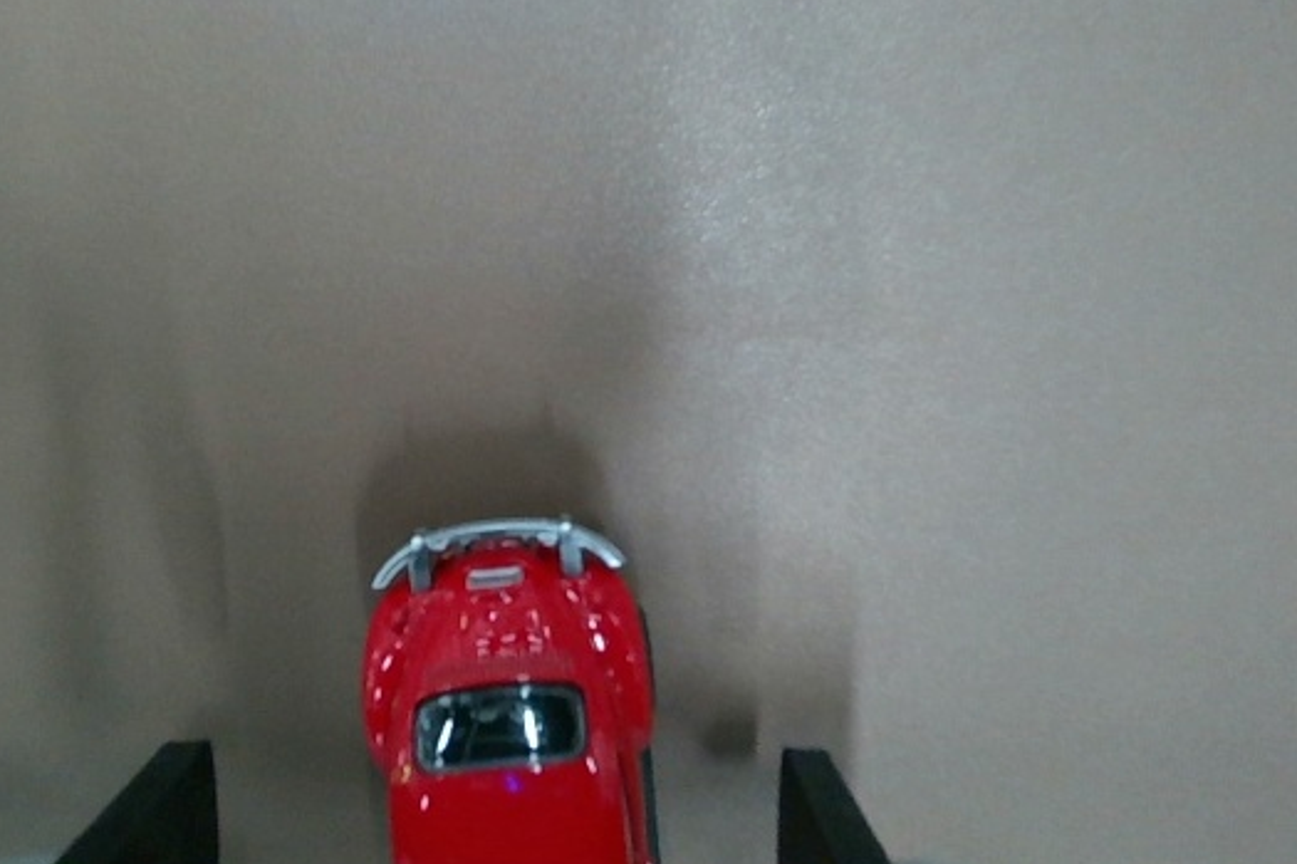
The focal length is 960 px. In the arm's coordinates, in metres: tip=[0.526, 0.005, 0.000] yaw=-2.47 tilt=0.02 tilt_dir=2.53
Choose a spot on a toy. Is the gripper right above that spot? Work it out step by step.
Toy: at (516, 795)
Going straight down, the gripper lands at: (507, 773)
Error right in the image: about 0.003 m
Error up in the image: about 0.015 m (as if seen from straight overhead; perspective puts the point's pixel below the landing spot)
Image right, in the arm's axes = (cos(yaw), sin(yaw)) = (cos(-2.47), sin(-2.47)) = (-0.783, -0.622)
Image up, in the arm's axes = (-sin(yaw), cos(yaw)) = (0.622, -0.783)
Move = error right * image right + error up * image up = 0.003 * (-0.783, -0.622) + 0.015 * (0.622, -0.783) = (0.007, -0.014) m
Target = tip + move = (0.526, 0.005) + (0.007, -0.014) = (0.533, -0.009) m
Length of the move = sqrt(0.007^2 + (-0.014)^2) = 0.016 m
Lined up (within 0.02 m)? 0.016 < 0.02, so yes
